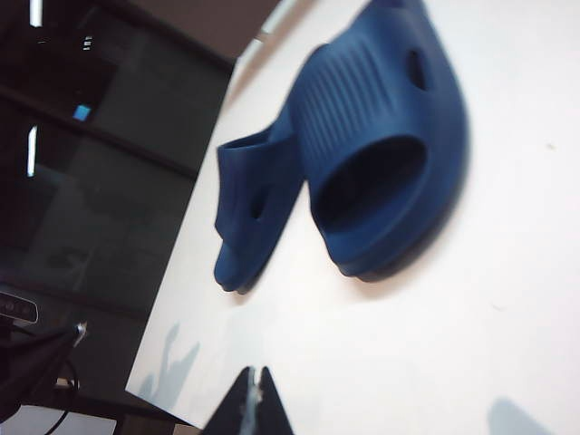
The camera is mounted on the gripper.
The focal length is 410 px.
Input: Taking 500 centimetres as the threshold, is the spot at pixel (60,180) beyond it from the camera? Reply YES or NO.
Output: NO
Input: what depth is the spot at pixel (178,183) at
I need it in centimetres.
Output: 313.2 centimetres
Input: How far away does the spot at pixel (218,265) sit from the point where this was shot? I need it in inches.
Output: 17.1 inches
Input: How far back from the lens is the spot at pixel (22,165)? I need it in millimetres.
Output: 2624 millimetres
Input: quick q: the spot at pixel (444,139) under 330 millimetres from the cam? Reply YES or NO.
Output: YES
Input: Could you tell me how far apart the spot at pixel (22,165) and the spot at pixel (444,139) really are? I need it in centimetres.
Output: 302.0 centimetres
